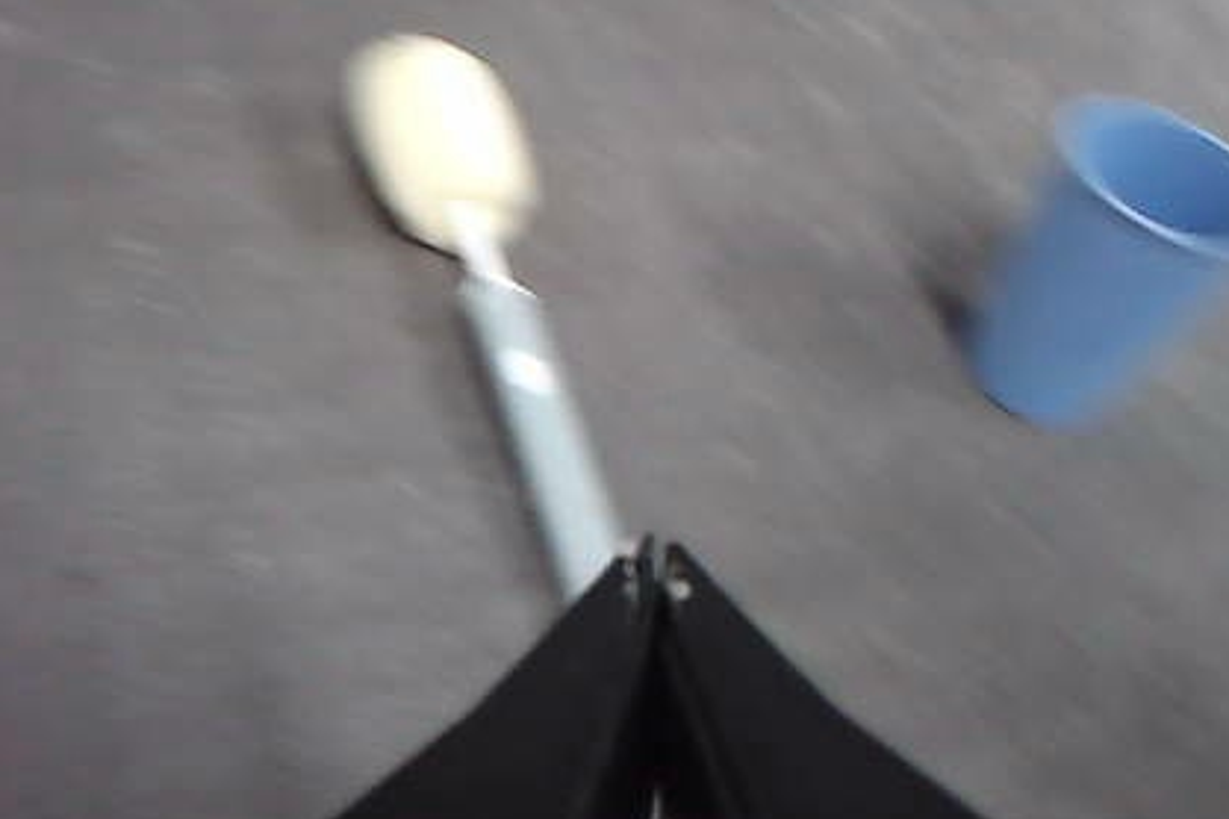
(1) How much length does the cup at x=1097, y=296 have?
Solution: 120 mm
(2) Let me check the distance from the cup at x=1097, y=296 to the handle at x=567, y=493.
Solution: 202 mm
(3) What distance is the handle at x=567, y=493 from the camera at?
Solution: 408 mm
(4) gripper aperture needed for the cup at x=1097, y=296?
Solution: 71 mm
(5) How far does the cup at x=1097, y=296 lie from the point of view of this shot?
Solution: 470 mm
